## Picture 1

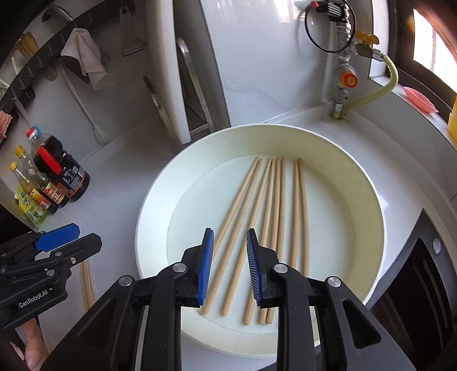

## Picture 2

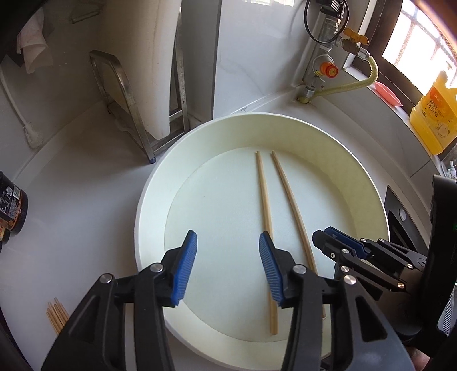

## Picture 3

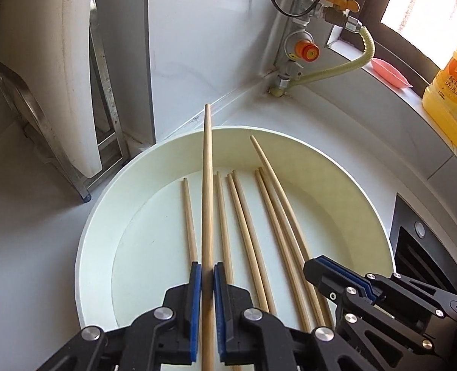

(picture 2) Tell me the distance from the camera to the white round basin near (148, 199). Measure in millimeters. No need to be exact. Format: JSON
{"value_mm": 148}
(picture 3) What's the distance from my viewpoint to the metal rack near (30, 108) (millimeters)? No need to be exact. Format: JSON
{"value_mm": 125}
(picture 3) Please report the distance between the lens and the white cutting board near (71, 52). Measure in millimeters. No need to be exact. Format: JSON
{"value_mm": 103}
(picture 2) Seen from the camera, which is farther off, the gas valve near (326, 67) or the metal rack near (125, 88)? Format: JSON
{"value": "gas valve"}
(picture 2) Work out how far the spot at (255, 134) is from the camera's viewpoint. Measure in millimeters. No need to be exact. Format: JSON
{"value_mm": 234}
